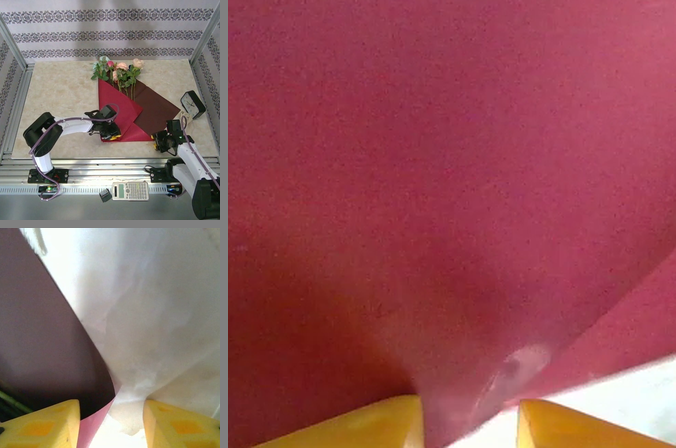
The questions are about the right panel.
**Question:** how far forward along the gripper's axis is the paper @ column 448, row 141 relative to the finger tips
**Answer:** 2.1 centimetres

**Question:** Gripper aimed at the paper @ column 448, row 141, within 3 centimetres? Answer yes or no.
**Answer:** No

